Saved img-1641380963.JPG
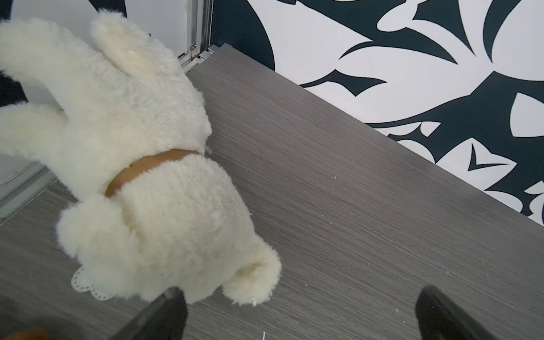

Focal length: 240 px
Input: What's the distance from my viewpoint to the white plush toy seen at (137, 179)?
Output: 188 mm
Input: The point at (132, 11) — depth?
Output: 344 mm
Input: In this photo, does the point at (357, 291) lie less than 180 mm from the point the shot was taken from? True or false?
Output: False
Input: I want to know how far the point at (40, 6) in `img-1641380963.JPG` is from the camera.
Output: 251 mm
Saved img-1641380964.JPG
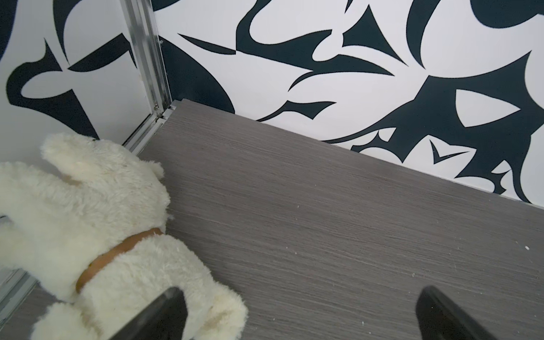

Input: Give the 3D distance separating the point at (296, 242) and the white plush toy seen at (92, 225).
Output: 245 mm
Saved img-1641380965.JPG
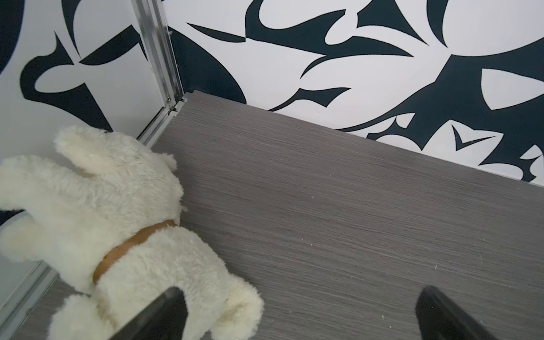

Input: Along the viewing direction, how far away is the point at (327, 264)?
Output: 333 mm
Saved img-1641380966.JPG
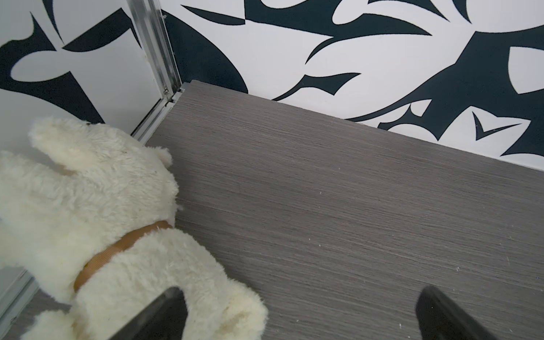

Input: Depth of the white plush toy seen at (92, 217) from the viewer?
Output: 216 mm
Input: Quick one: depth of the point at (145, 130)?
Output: 458 mm
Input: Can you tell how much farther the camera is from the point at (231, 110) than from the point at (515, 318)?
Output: 170 mm
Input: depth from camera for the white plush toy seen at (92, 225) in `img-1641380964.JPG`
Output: 245 mm
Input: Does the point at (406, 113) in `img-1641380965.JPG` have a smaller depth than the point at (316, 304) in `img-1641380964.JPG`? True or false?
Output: False
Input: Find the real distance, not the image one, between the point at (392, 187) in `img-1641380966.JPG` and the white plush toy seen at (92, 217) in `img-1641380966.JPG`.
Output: 372 mm
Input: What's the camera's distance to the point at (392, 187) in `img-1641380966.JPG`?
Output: 371 mm
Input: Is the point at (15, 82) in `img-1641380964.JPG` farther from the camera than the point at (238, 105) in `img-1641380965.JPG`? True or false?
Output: False
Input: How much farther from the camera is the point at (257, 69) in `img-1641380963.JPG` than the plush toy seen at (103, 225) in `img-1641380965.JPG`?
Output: 225 mm
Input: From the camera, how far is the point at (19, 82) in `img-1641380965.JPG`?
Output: 291 mm
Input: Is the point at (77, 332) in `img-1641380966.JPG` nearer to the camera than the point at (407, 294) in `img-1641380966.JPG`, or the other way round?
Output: The point at (77, 332) in `img-1641380966.JPG`
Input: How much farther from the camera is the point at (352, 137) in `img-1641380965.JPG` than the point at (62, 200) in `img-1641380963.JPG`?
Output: 221 mm
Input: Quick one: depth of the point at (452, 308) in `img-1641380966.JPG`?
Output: 77 mm
